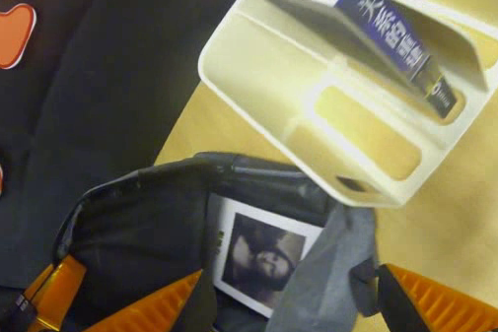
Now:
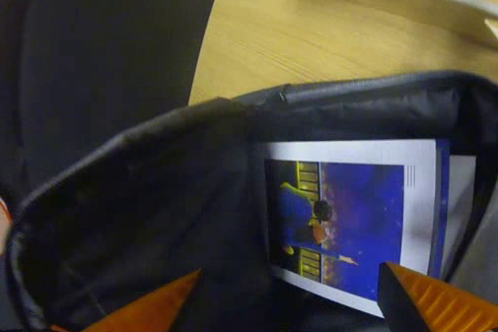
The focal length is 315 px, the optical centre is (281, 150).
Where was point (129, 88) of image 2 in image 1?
[130, 114]
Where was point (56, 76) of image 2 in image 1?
[79, 93]
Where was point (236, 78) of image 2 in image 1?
[211, 133]
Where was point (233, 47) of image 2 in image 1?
[216, 108]
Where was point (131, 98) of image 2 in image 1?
[129, 122]
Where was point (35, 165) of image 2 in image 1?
[37, 152]
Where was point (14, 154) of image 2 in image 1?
[27, 141]
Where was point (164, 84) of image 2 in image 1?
[157, 117]
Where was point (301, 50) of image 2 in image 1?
[259, 133]
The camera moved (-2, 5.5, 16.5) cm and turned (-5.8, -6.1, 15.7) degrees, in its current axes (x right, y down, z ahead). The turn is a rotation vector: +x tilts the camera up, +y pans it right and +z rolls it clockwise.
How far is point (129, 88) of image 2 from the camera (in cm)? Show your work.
In image 1: (130, 114)
Lens distortion: too large to triangulate
Depth ≈ 50.0 cm
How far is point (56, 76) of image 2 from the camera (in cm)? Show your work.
In image 1: (79, 93)
Lens distortion: too large to triangulate
Depth ≈ 38.7 cm
